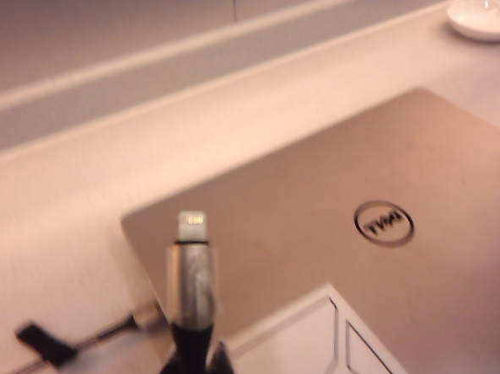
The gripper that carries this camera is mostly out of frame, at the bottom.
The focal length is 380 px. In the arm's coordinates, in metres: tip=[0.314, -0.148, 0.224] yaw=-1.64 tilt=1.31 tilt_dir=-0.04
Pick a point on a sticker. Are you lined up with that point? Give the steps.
Sticker: at (313, 354)
Going straight down, the gripper lands at: (199, 356)
Offset right in the picture ~ 0.041 m
Offset up in the picture ~ 0.054 m
Picture right, in the arm's axes = (cos(yaw), sin(yaw)) = (cos(-1.64), sin(-1.64)) = (-0.069, -0.998)
Picture up, in the arm's axes = (-sin(yaw), cos(yaw)) = (0.998, -0.069)
Move = offset right * picture right + offset up * picture up = 0.041 * (-0.069, -0.998) + 0.054 * (0.998, -0.069) = (0.051, -0.045) m
New position = tip + move = (0.314, -0.148) + (0.051, -0.045) = (0.365, -0.193) m
Length of the move = sqrt(0.051**2 + (-0.045)**2) = 0.068 m
Lined up (within 0.02 m)? 0.068 >= 0.02, so no
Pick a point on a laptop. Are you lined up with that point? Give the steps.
Laptop: at (379, 206)
Going straight down, the gripper lands at: (199, 356)
Offset right in the picture ~ 0.103 m
Offset up in the picture ~ 0.163 m
Picture right, in the arm's axes = (cos(yaw), sin(yaw)) = (cos(-1.64), sin(-1.64)) = (-0.069, -0.998)
Picture up, in the arm's axes = (-sin(yaw), cos(yaw)) = (0.998, -0.069)
Move = offset right * picture right + offset up * picture up = 0.103 * (-0.069, -0.998) + 0.163 * (0.998, -0.069) = (0.156, -0.114) m
New position = tip + move = (0.314, -0.148) + (0.156, -0.114) = (0.470, -0.262) m
Length of the move = sqrt(0.156**2 + (-0.114)**2) = 0.193 m
Lined up (within 0.02 m)? 0.193 >= 0.02, so no
